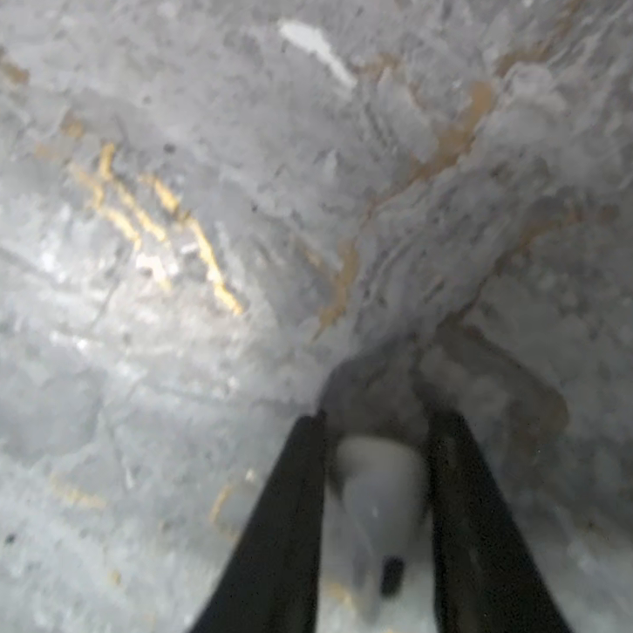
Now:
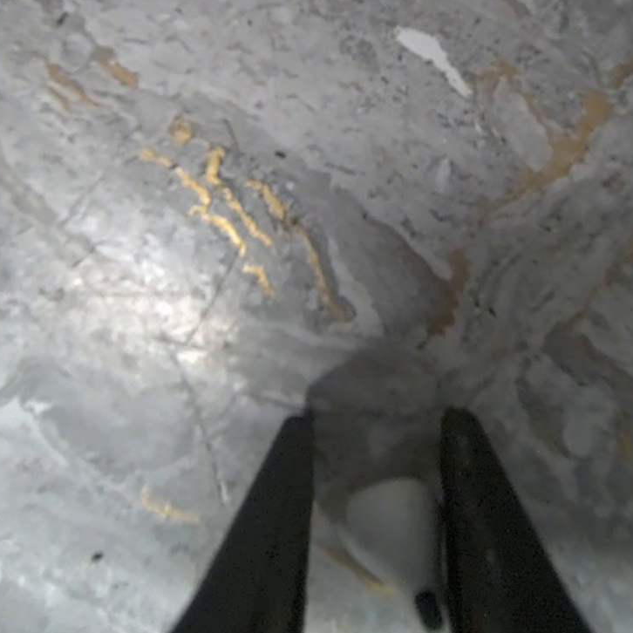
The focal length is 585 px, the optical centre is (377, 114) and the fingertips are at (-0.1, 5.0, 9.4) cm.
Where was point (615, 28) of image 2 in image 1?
[498, 16]
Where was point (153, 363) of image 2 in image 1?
[55, 353]
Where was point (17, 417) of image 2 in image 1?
out of view
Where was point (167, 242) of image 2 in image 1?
[64, 236]
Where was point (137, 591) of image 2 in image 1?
[49, 572]
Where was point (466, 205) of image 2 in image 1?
[353, 197]
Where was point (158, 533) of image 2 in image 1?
[67, 516]
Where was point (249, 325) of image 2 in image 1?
[146, 316]
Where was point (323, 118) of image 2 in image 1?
[210, 112]
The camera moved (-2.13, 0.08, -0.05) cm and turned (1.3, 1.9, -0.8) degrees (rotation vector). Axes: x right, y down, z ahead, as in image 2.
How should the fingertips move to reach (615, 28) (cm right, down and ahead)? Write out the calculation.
Same point in image 1: (498, 16)
Lens distortion: small
Without the rotation = (498, 16) rotated by (-1.3, -1.9, 0.8) degrees = (479, 32)
Parallax in x = 479 − 615 = -136 px
Pixels from centre = 479 − 377 = 102 px
Depth = (focal length × move right − pixels from centre × move ahead) / parallax = (585 × (-2.13) − 102 × (-0.05)) / (-136) = (-1246.05 − (-5.1)) / (-136) = -1240.95 / (-136) = 9.1 cm
Right of the camera = (x − centre x) × depth / focal length = (615 − 377) × 9.1 / 585 = 3.7 cm
Down from the camera = (y − centre y) × depth / focal length = (28 − 114) × 9.1 / 585 = -1.3 cm
Offset = (right, down, depth) − fingertips = (3.7, -1.3, 9.1) − (-0.1, 5.0, 9.4) = (3.8, -6.3, -0.3) cm
Between the fingers? no
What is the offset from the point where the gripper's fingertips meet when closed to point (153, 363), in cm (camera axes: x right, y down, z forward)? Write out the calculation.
Same point in image 1: (55, 353)
Lens distortion: small
Without the rotation = (55, 353) rotated by (-1.3, -1.9, 0.8) degrees = (22, 369)
Parallax in x = 22 − 153 = -131 px
Pixels from centre = 22 − 377 = -355 px
Depth = (focal length × move right − pixels from centre × move ahead) / parallax = (585 × (-2.13) − (-355) × (-0.05)) / (-131) = (-1246.05 − 17.75) / (-131) = -1263.8 / (-131) = 9.6 cm
Right of the camera ≈ -3.7 cm
Down from the camera ≈ 3.9 cm
Offset = (right, down, depth) − fingertips = (-3.7, 3.9, 9.6) − (-0.1, 5.0, 9.4) = (-3.6, -1.1, 0.2) cm
Between the fingers? maybe
